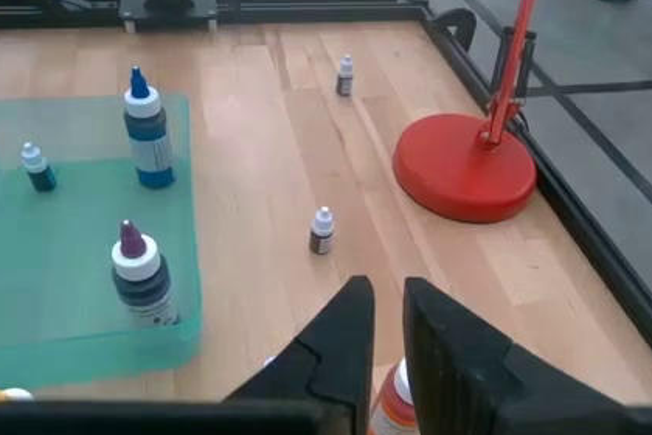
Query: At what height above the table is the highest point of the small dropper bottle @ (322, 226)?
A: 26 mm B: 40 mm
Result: B: 40 mm
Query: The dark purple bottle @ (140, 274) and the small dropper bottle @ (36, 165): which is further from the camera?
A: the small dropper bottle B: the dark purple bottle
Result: A: the small dropper bottle
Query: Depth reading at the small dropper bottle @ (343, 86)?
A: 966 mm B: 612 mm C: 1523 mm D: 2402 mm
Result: B: 612 mm
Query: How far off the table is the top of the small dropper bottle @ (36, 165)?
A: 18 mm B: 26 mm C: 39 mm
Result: C: 39 mm
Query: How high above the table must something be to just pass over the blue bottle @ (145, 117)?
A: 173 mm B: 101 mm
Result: B: 101 mm
